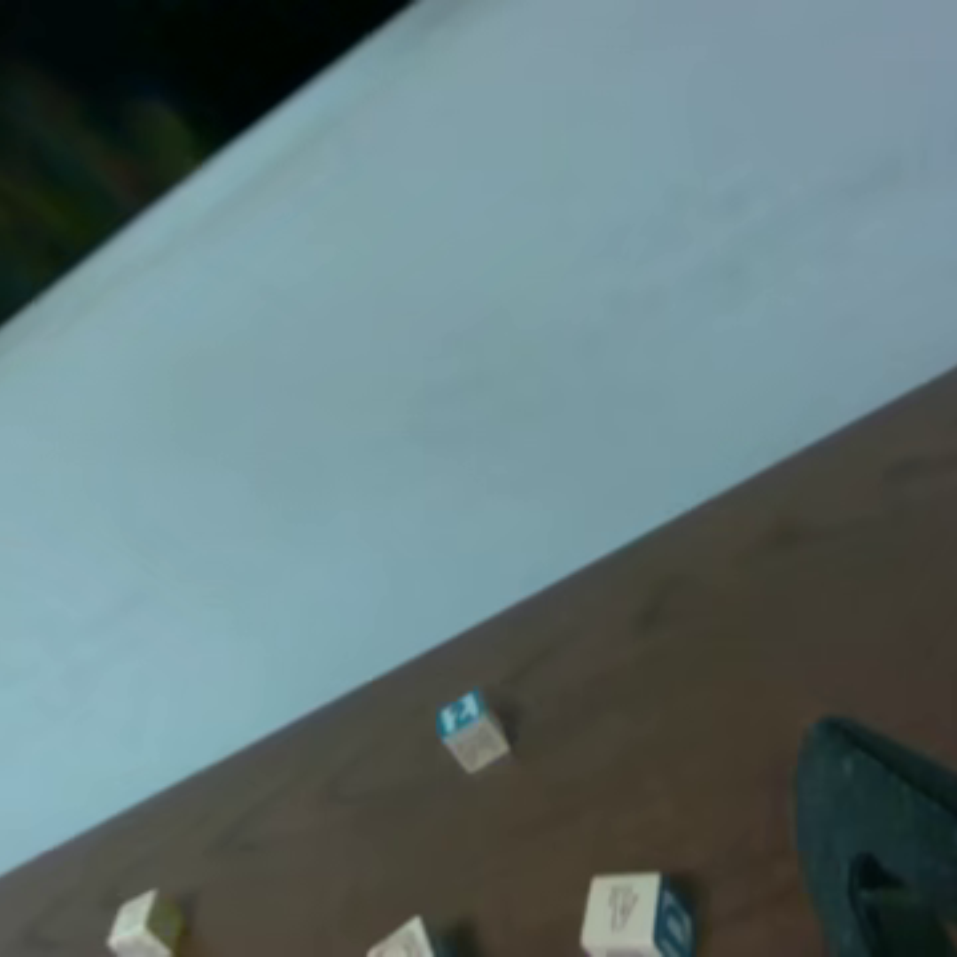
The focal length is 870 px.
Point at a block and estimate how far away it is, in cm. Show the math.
Location: (634, 913)
Opposite edges: (586, 914), (689, 914)
Size in pixels = 689 - 586 = 103 px
Real size: about 4.1 cm
Distance = focal length * real size / size in pixels = 870 * 4.1 / 103 = 34.6 cm
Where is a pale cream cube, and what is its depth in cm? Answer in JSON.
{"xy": [139, 915], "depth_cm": 53.9}
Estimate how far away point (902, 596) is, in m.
0.422
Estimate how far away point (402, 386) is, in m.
0.606
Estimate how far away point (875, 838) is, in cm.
7.6
